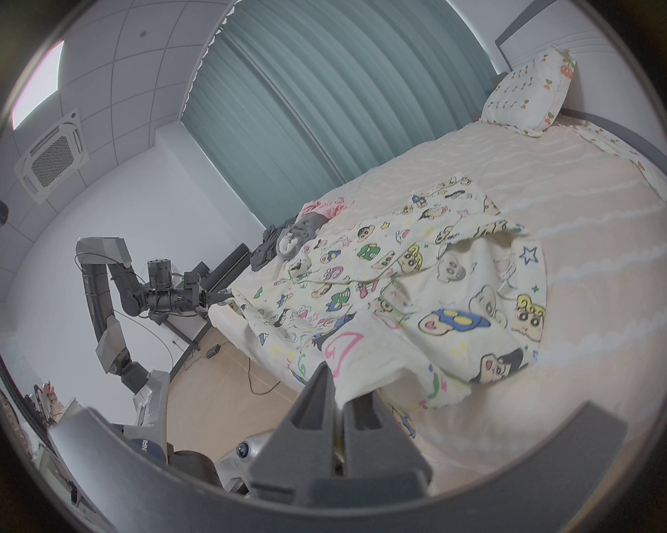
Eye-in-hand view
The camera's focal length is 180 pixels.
quick q: the surface at (200, 163) under 4 m from the cam? (yes/no)

yes

Quick one: depth of the surface at (268, 110)? No need to be exact.

about 1.5 m

what's the real distance the surface at (444, 147) to the surface at (313, 277)
No need to be exact.

about 0.8 m

Estimate the depth separation of the surface at (250, 130) relative to the surface at (313, 277). No need to be exact.

about 1.3 m

whether the surface at (267, 192) is farther from the viewer than the surface at (444, 147)
(yes/no)

yes

What's the camera's distance to the surface at (194, 337)? No need to be exact.

about 2.1 m

How distant is the surface at (200, 163) from the surface at (268, 110)? No need to be exact.

about 1.5 m

